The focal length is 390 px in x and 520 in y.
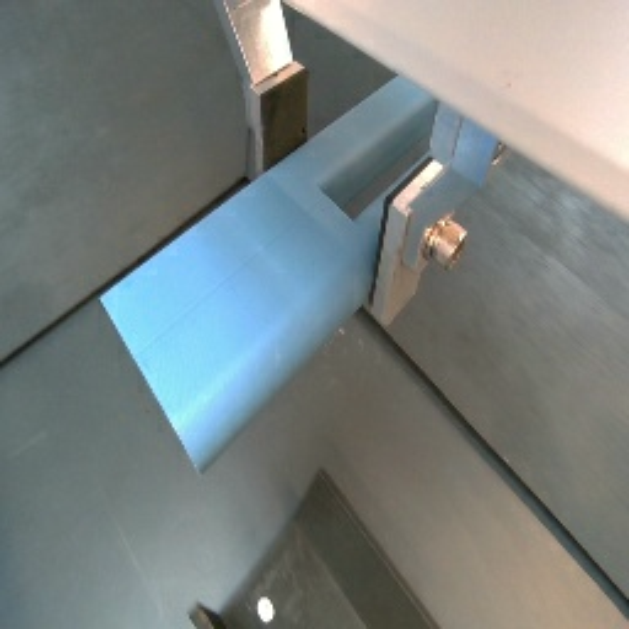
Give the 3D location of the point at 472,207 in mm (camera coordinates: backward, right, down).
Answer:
(-325, 141, -70)

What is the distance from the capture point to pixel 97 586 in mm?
275

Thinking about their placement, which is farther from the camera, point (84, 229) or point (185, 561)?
point (84, 229)

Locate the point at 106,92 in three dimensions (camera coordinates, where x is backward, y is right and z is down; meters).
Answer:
(-0.361, -0.189, -0.160)

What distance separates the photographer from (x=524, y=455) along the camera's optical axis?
307 mm

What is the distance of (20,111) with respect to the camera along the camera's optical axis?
0.33 metres

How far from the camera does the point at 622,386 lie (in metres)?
0.28

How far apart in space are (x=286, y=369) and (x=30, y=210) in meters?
0.34

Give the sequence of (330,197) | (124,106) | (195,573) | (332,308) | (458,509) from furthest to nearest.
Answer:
(124,106), (458,509), (195,573), (330,197), (332,308)

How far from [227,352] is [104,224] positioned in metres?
0.33

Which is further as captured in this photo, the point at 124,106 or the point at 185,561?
the point at 124,106

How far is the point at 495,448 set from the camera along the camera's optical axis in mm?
317

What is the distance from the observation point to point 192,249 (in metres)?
0.12

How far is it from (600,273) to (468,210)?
0.335 feet

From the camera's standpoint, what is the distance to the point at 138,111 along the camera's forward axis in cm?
37.7

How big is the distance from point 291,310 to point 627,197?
0.265ft

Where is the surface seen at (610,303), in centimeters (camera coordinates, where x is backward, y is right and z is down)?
(-27.9, 22.2, -0.8)

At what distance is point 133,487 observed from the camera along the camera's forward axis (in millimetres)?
305

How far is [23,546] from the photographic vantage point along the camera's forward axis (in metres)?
0.28

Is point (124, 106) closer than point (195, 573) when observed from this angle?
No

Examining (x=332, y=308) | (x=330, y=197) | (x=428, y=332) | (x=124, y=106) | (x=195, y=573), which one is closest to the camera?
(x=332, y=308)

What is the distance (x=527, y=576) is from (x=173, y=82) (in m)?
0.46

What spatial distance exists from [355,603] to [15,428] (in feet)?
0.97
